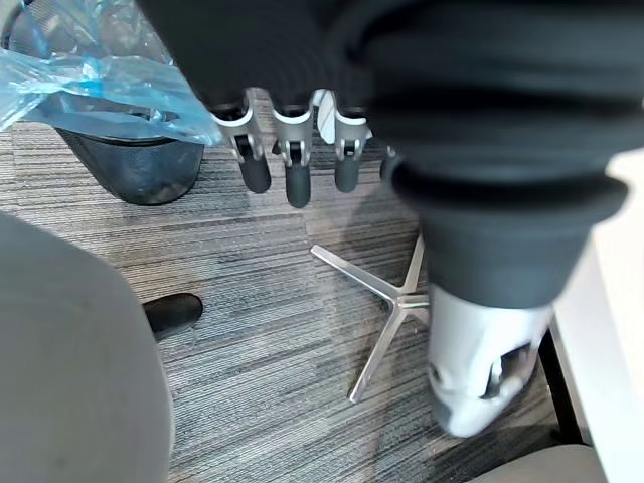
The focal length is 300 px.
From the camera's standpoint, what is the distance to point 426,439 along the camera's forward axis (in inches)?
26.15

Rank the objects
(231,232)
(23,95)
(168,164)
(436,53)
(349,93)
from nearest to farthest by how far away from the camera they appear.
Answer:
(436,53) < (349,93) < (23,95) < (168,164) < (231,232)

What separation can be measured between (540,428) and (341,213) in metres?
0.78

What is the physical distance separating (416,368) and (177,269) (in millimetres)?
544

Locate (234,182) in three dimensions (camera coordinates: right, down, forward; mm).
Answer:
(-196, -135, 616)

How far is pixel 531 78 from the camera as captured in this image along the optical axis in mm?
42

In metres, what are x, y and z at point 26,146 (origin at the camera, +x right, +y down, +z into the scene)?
(-0.490, -0.165, 0.484)

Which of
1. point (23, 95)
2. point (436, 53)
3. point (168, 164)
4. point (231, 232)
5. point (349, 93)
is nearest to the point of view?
point (436, 53)

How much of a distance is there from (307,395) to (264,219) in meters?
0.36

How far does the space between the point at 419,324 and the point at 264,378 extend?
14.84 inches

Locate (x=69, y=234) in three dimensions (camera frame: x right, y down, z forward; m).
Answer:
(-0.415, -0.023, 0.482)

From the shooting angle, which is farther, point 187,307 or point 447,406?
point 187,307

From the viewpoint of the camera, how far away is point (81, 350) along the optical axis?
0.448ft

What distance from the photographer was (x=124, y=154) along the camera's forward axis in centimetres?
36.0

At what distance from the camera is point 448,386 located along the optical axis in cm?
7.7

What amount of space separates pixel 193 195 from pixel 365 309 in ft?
1.39

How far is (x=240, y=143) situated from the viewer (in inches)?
5.58

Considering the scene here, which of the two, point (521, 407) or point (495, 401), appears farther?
point (521, 407)

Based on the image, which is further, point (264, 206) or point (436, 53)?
point (264, 206)

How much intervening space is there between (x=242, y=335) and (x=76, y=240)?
305mm

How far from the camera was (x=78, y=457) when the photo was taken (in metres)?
0.11

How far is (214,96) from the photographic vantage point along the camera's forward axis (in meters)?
0.09

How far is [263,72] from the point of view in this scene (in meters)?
0.07
